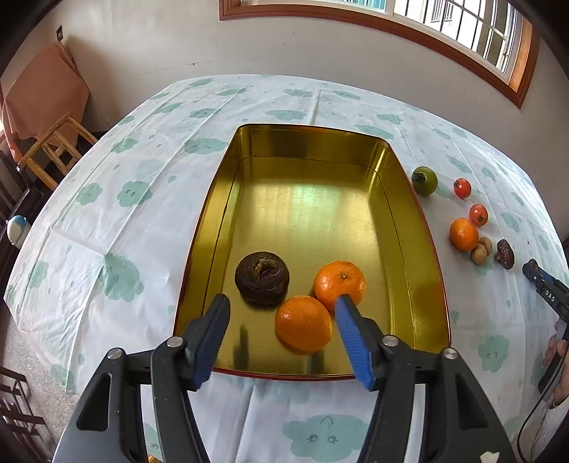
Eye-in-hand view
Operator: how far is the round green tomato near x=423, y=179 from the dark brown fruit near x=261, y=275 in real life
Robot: approximately 22 centimetres
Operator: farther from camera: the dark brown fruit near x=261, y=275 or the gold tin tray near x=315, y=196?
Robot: the gold tin tray
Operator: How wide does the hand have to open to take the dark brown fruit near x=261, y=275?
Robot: approximately 4 centimetres
